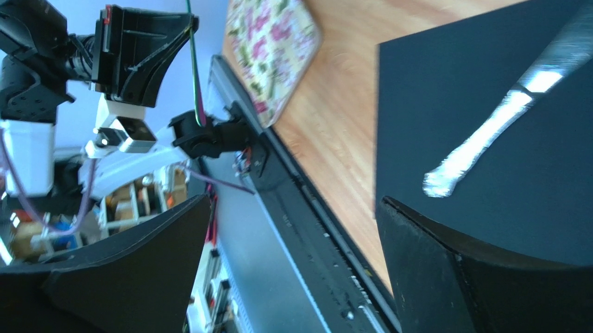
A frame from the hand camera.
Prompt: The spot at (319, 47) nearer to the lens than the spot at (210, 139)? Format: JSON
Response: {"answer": true}

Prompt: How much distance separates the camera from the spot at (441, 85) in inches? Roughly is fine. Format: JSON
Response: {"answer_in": 11}

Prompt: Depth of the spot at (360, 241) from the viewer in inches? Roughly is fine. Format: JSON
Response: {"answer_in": 15}

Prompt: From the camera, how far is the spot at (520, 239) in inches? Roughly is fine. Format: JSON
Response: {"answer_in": 9}

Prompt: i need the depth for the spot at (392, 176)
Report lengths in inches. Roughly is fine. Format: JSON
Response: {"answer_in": 13}

